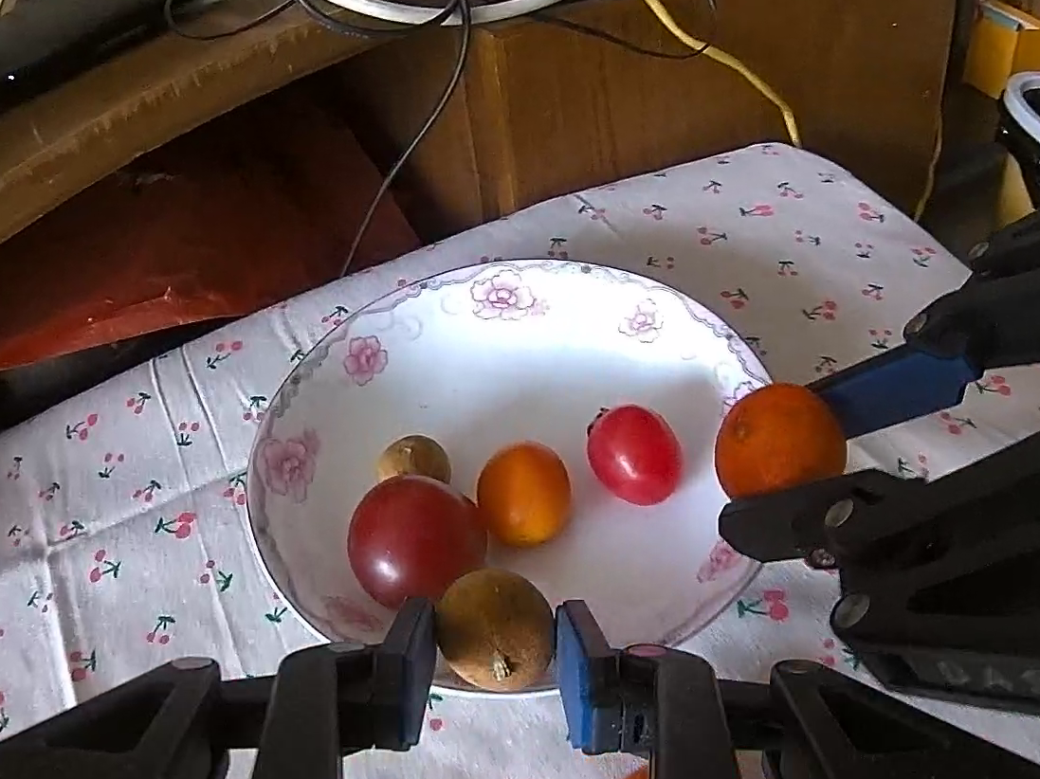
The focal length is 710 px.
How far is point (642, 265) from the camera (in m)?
0.323
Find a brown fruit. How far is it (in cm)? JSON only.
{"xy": [495, 629], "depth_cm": 14.9}
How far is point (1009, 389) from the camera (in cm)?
25.0
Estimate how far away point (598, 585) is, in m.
0.221
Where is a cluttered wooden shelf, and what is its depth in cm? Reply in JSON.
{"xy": [111, 106], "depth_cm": 20.8}
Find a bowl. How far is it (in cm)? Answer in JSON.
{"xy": [538, 324], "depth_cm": 28.9}
